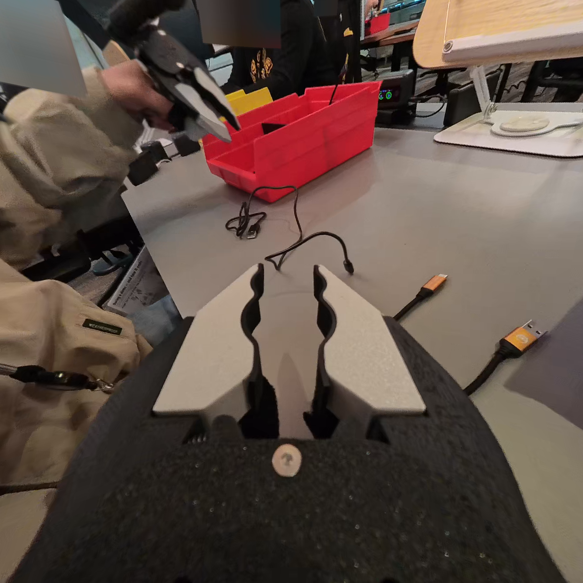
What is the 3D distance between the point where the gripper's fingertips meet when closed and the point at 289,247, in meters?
0.183

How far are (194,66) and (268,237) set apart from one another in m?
0.277

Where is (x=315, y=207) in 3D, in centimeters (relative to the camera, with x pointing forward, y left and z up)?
(38.8, -3.7, 13.3)

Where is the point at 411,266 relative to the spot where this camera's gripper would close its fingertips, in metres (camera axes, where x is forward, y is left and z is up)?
(0.106, -0.127, 0.011)

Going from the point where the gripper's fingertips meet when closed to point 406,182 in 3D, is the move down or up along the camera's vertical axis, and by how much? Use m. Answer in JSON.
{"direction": "up", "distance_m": 0.153}

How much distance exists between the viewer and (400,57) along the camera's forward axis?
2287 mm

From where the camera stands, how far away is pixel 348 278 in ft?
0.875

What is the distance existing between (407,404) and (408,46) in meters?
3.177

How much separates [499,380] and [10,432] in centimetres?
35.0

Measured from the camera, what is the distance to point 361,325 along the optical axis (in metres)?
0.089

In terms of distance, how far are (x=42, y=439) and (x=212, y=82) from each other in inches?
19.18

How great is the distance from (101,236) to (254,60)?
1134 millimetres

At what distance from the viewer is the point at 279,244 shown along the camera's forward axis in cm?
34.0

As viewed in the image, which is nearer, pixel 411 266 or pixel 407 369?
pixel 407 369

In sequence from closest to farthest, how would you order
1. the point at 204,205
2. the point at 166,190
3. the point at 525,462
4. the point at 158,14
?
1. the point at 525,462
2. the point at 158,14
3. the point at 204,205
4. the point at 166,190

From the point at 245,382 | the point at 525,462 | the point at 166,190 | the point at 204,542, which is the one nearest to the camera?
the point at 204,542

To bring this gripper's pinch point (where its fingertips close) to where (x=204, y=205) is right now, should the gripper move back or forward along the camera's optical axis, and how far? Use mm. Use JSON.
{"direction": "forward", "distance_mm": 337}

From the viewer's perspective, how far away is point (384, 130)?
561 millimetres

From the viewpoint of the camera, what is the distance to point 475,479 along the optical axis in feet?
0.164

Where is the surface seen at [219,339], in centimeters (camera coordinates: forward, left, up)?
(8.3, 2.4, -1.6)

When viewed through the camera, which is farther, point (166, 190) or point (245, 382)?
point (166, 190)

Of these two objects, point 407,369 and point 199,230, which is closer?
point 407,369

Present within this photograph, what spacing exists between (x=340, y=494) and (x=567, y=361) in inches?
8.58

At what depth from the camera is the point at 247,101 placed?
85.7 centimetres

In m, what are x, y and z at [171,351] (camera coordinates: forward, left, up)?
(0.079, 0.039, -0.019)

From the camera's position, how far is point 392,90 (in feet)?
1.790

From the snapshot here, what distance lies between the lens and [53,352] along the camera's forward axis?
0.746 ft
